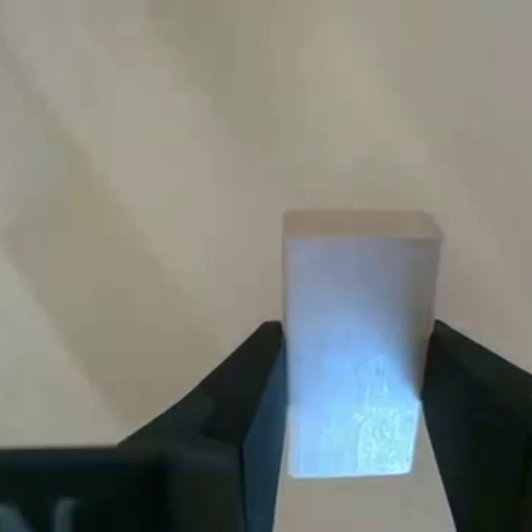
what's the in-plane offset to the pale wood block at column 362, row 318 from the tool tip's line
Use a full sentence.
Lining up the fingers on the pale wood block at column 362, row 318 means moving them 0.001 m to the right and 0.013 m up.

